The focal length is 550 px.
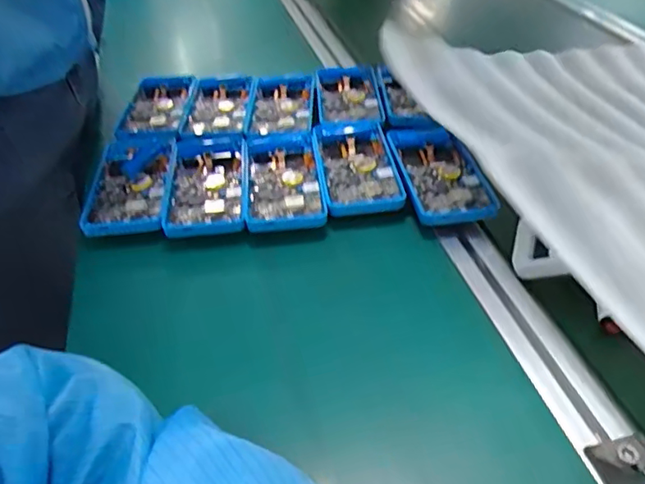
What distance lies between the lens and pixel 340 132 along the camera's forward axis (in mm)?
566

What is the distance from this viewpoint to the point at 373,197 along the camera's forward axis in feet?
1.576

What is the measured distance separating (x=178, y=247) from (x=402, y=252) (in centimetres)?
19.2

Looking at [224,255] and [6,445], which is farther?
[224,255]

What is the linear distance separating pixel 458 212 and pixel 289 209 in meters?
0.144

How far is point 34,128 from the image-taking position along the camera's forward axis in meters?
0.535

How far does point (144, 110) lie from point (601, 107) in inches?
19.40

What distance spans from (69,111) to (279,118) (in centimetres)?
21.9

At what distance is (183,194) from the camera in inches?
19.50

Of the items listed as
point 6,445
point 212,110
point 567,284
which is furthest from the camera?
point 212,110

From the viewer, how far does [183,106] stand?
0.621 m

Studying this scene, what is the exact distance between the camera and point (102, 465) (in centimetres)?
24.0

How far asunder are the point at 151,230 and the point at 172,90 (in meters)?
0.272

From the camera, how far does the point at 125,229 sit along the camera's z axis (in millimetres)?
465

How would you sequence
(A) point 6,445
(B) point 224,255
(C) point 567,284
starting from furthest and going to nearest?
1. (B) point 224,255
2. (C) point 567,284
3. (A) point 6,445

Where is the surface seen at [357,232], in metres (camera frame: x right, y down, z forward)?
(0.030, -0.008, 0.473)

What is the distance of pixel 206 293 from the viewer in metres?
0.453

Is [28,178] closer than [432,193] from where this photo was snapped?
No

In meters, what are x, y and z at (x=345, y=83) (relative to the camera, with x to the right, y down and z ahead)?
(0.026, -0.186, 0.641)

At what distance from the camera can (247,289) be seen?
45.9 centimetres

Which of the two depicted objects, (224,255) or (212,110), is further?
(212,110)

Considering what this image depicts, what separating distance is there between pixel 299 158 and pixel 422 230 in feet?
0.470

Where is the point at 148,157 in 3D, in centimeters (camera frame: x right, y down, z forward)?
(-17.4, -8.5, 54.4)
